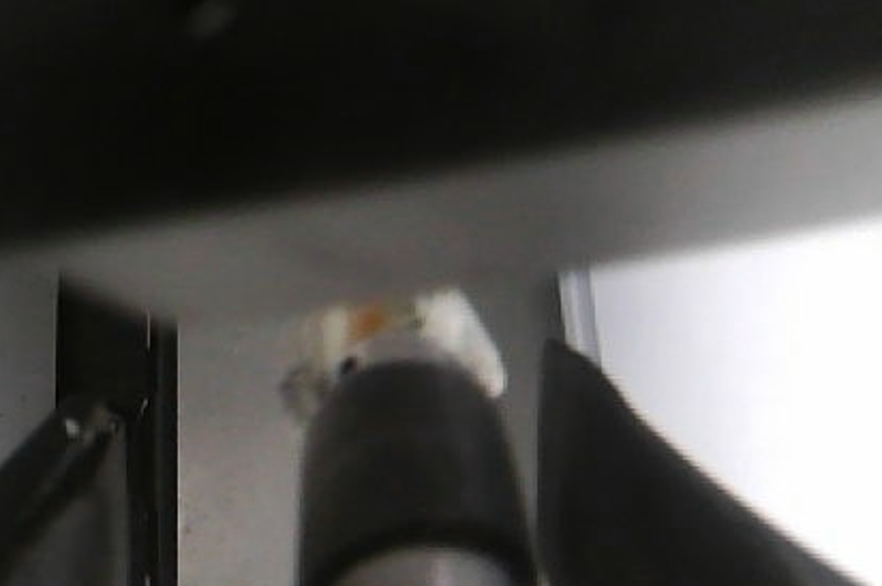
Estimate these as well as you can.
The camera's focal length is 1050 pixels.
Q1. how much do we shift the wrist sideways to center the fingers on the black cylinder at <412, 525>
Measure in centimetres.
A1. 0.6 centimetres to the right

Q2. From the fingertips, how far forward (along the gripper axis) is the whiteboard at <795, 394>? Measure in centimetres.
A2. ~23.6 centimetres

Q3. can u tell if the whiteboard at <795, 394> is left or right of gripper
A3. right

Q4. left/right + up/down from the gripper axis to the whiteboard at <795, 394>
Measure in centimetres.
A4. 16.8 centimetres to the right and 13.7 centimetres down

